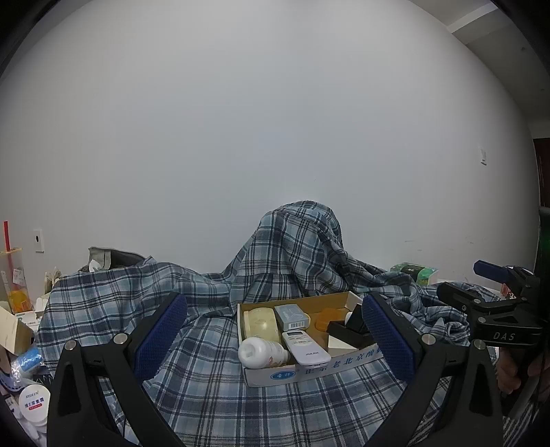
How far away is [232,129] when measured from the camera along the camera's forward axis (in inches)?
19.89

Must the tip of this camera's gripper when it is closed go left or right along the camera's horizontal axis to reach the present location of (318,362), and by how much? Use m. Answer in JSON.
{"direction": "right", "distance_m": 0.049}

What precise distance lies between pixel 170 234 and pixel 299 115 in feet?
1.575

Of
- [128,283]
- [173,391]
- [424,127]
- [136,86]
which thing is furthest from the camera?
[424,127]

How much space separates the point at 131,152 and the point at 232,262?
425 mm

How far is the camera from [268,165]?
53.3 centimetres

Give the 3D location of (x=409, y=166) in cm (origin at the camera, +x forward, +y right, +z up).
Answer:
(60.0, 46.5, 22.6)

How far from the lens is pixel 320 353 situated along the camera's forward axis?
0.721 ft

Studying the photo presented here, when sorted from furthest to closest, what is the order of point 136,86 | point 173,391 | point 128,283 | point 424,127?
point 424,127
point 136,86
point 128,283
point 173,391

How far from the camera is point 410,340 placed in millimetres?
63

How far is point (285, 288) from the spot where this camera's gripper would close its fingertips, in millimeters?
290

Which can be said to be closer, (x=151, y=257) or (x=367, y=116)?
(x=151, y=257)

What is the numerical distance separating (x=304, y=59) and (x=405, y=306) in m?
0.736

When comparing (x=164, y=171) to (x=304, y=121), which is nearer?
(x=164, y=171)

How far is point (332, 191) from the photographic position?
56.8cm

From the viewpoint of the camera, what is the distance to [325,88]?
0.524 meters

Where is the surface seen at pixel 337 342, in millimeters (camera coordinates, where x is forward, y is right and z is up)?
(282, 96, -169)

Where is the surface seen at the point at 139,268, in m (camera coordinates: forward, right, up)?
(0.370, -0.283, -0.076)

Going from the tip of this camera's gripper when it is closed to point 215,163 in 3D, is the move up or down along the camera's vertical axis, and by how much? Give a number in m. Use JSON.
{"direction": "up", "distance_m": 0.212}

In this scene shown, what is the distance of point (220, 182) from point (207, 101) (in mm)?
241

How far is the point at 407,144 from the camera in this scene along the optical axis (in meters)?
0.589

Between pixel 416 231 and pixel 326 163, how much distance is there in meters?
0.419

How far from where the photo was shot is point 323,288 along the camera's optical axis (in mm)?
445

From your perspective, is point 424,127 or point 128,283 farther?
point 424,127

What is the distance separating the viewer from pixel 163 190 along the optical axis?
0.496 meters

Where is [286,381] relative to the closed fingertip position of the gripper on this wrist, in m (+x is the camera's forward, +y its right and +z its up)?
(0.094, 0.015, -0.159)

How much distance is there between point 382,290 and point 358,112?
1.721 feet
